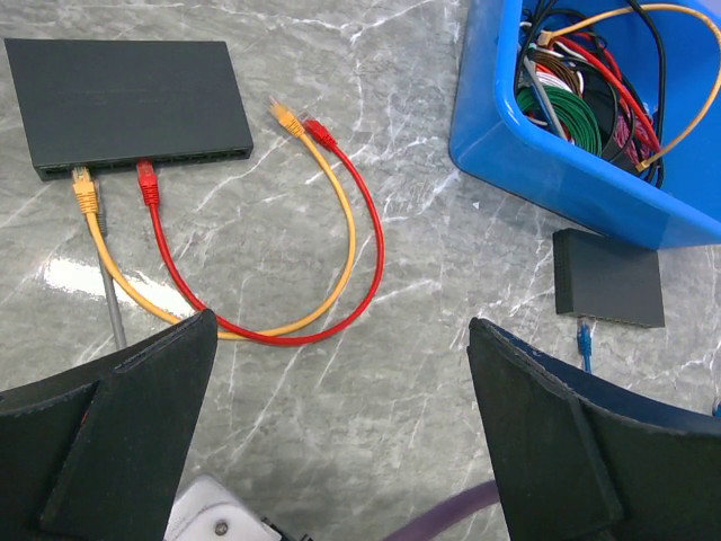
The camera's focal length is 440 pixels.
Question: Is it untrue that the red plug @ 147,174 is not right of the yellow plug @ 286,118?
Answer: no

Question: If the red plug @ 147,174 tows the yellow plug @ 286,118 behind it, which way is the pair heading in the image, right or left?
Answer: left

